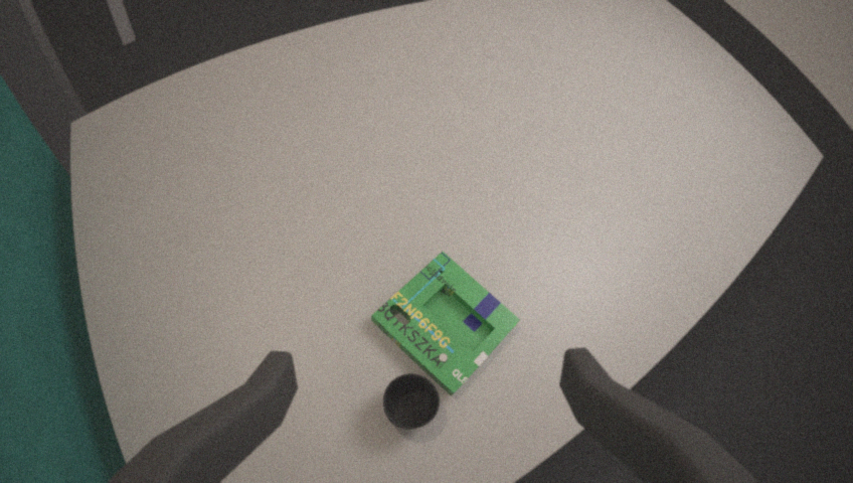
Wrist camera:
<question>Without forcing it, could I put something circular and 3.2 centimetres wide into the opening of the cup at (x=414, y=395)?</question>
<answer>yes</answer>
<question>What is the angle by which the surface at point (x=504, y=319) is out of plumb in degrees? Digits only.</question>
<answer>90</answer>
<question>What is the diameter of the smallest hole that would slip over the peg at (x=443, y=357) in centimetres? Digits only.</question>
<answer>0.9</answer>
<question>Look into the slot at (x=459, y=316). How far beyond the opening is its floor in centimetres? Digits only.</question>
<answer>1.4</answer>
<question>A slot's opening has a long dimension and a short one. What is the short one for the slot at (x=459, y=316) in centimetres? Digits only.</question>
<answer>4.0</answer>
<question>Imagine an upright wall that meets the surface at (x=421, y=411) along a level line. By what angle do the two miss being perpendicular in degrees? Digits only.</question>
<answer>0</answer>
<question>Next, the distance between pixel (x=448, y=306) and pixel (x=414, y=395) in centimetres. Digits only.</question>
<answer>11.7</answer>
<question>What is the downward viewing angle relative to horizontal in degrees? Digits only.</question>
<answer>60</answer>
